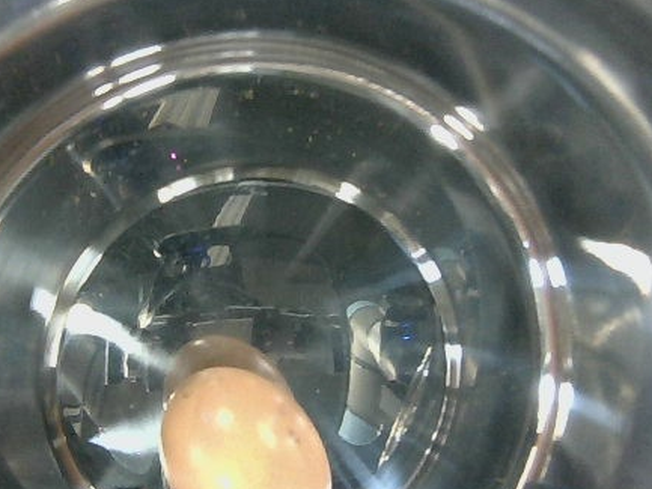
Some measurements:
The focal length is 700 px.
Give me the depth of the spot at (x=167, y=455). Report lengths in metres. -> 0.195
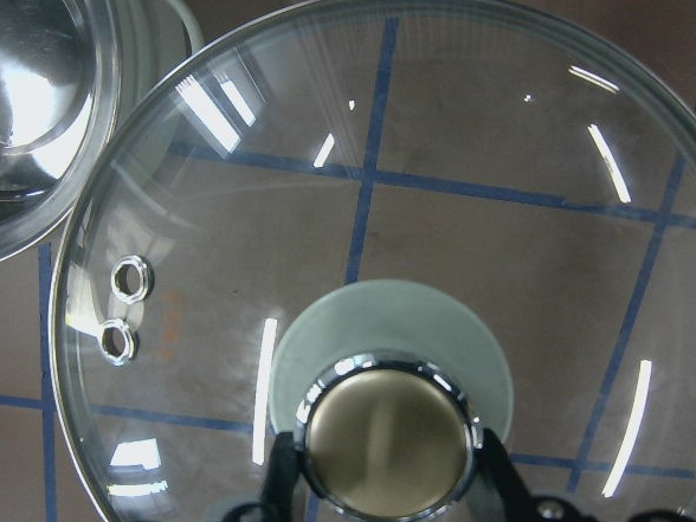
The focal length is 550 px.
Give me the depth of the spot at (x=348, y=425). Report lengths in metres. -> 0.133
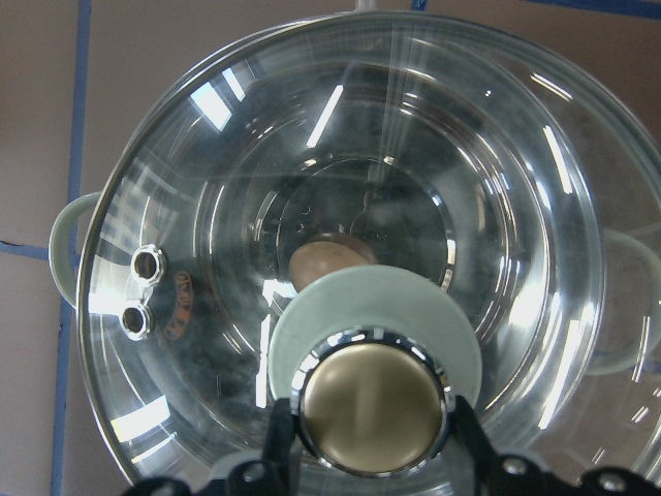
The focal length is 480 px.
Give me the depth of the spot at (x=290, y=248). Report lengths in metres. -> 0.304
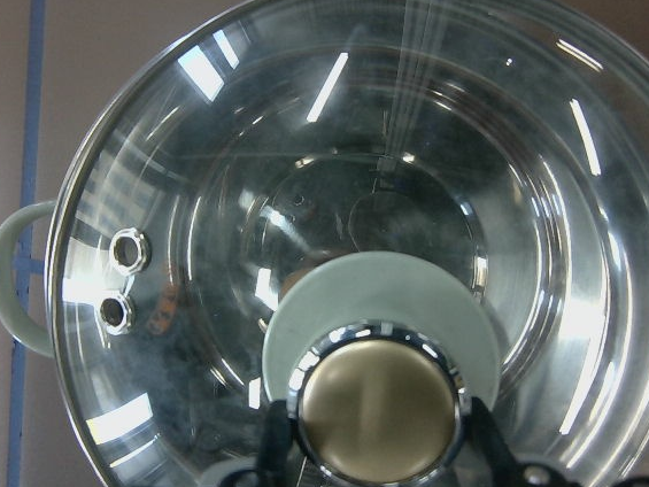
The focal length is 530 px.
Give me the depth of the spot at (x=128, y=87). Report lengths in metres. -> 0.186
